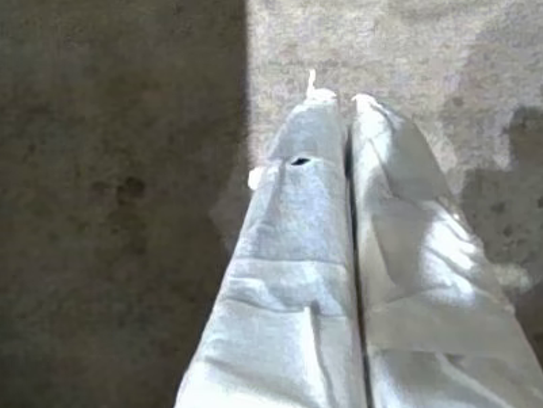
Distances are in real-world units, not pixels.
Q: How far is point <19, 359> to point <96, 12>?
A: 22.4 centimeters
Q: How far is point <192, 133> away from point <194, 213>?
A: 4.9 centimeters
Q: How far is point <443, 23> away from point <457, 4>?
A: 1.2 centimeters
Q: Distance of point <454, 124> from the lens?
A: 50.0 centimeters
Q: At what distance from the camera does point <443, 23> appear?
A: 48.3 centimeters
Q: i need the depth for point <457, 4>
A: 48.0 centimeters
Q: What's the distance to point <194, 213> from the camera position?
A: 52.1 centimeters
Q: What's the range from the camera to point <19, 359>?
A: 55.4 centimeters
